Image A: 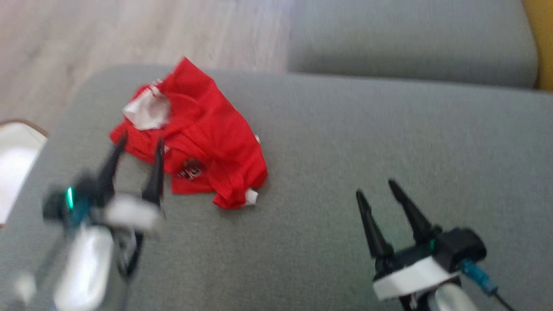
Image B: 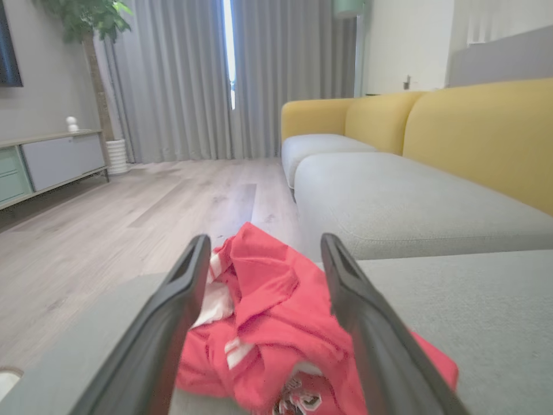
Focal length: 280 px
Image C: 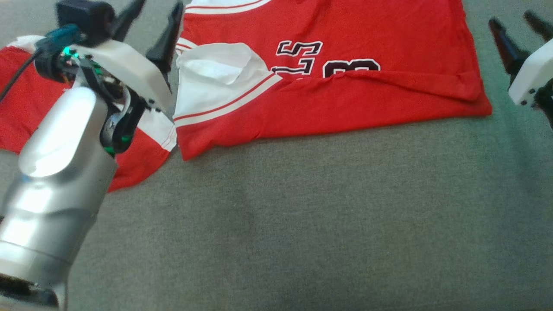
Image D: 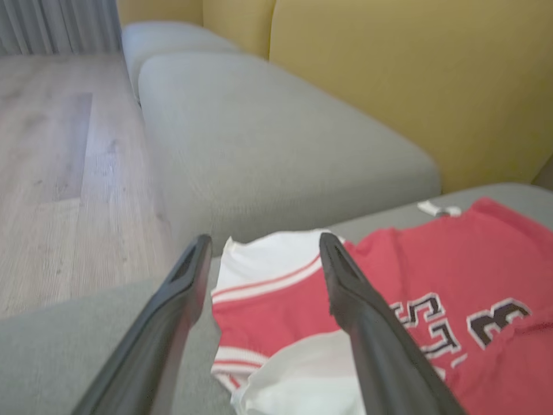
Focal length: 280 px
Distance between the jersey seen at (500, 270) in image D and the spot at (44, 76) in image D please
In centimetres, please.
Looks like 269 cm.
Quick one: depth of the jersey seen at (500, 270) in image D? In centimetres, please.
Around 31 cm.
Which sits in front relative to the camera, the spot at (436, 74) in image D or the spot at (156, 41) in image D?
Going with the spot at (436, 74) in image D.
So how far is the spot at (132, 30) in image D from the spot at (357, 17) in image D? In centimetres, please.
It comes to 151 cm.
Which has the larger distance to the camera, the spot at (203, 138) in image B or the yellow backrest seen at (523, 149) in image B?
The spot at (203, 138) in image B is farther.
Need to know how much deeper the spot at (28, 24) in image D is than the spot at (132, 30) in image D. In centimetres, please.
Looks like 63 cm.
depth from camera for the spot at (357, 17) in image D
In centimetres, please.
I'd say 85 cm.
